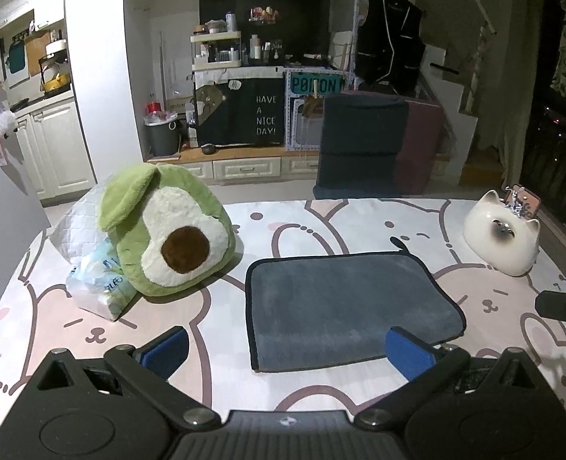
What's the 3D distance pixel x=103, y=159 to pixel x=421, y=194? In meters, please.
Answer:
2.47
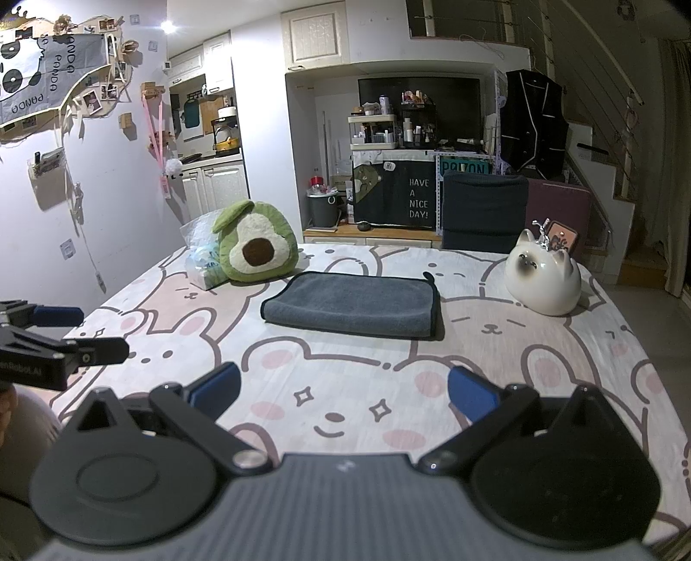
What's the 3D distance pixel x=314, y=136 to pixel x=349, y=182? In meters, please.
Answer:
0.52
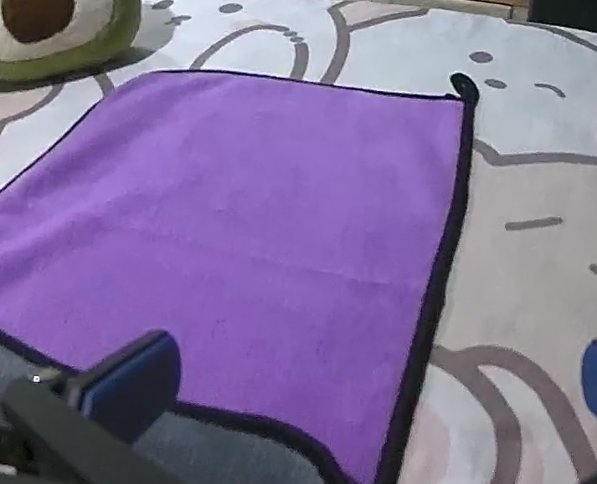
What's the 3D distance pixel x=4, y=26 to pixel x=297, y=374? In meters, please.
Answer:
0.41
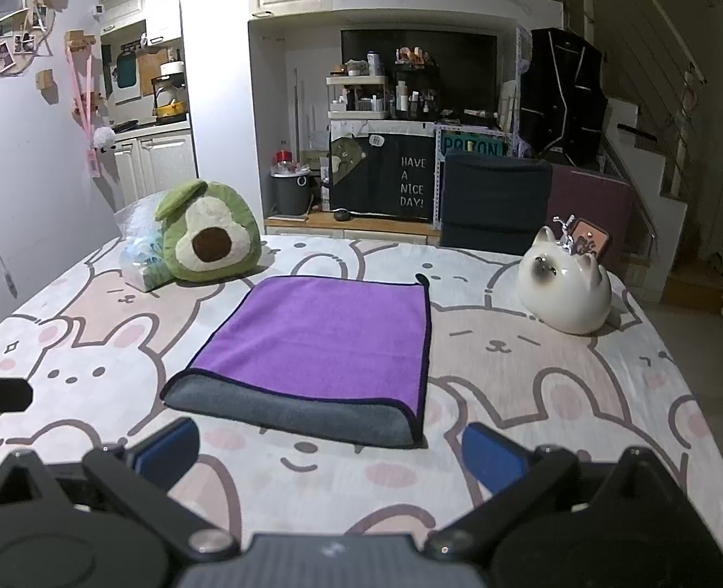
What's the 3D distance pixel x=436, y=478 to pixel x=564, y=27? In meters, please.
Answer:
2.22
